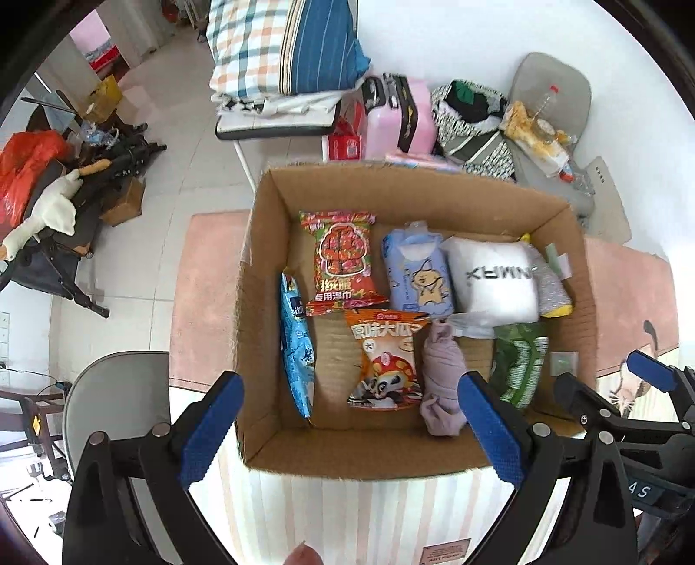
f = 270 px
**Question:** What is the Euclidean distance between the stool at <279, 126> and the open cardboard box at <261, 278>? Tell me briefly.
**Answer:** Roughly 0.711 metres.

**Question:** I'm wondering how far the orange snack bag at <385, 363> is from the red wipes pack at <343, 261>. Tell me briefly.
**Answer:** Approximately 0.108 metres.

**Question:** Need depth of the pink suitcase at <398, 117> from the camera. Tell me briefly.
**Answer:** Roughly 0.652 metres from the viewpoint.

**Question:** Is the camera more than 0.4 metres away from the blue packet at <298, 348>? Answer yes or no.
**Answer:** no

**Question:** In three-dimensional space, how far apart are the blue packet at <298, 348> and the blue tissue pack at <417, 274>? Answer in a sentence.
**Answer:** I'd say 0.145 metres.

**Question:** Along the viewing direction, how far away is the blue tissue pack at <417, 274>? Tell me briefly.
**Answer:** Close to 0.277 metres.

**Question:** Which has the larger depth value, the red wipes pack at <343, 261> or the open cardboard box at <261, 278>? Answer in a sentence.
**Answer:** The red wipes pack sits farther back.

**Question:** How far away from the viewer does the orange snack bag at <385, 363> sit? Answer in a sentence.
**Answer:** The camera is 0.242 metres from the orange snack bag at <385, 363>.

